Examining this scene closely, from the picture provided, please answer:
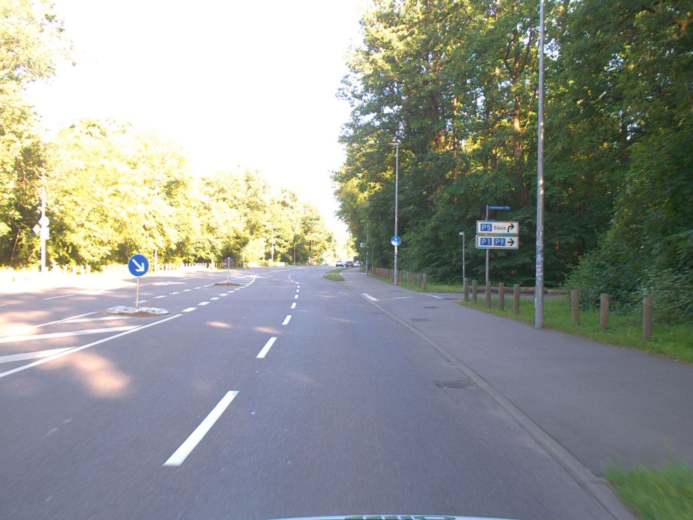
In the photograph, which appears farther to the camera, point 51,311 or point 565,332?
point 51,311

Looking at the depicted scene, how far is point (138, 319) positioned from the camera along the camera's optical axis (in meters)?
17.9

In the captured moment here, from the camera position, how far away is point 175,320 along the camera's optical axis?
17.8 meters

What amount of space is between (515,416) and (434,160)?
132ft

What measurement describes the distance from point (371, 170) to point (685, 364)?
156 ft

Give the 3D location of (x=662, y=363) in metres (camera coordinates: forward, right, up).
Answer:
(10.39, 4.74, -1.48)

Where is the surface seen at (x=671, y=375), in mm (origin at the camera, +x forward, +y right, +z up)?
(9367, 4390, -1485)

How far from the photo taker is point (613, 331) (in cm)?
1390

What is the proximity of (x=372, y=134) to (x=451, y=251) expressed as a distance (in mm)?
15628

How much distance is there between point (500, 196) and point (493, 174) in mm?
7404

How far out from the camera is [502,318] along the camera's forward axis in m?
18.9

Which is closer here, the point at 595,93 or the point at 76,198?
the point at 595,93

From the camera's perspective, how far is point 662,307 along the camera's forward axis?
12964 mm

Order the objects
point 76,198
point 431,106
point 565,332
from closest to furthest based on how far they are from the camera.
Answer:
point 565,332
point 431,106
point 76,198

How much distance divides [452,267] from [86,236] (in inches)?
981

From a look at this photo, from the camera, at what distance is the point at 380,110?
5459cm

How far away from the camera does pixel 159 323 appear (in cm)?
1684

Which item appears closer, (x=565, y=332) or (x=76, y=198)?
(x=565, y=332)

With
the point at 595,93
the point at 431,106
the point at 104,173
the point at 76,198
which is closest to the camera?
the point at 595,93

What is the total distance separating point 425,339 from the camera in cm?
1457

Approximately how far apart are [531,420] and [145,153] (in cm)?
6988

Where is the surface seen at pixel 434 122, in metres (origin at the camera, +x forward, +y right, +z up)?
(45.11, 5.69, 8.46)

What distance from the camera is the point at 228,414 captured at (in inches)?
286
